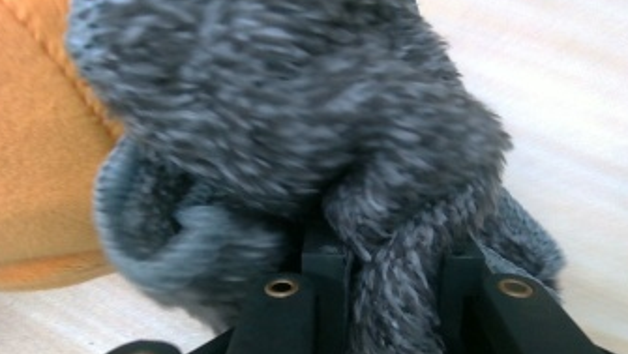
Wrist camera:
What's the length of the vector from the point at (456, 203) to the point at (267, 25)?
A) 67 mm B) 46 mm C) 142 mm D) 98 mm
B)
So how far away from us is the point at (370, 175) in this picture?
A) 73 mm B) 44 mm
A)
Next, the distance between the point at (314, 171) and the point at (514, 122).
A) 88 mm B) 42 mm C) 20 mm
A)
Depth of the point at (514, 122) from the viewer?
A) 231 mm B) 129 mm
B)
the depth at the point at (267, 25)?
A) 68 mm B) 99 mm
A)
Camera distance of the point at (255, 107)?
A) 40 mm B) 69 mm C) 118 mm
B)
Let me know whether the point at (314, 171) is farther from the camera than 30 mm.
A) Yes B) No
A)
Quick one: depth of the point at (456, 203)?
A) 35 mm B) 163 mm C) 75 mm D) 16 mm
C)
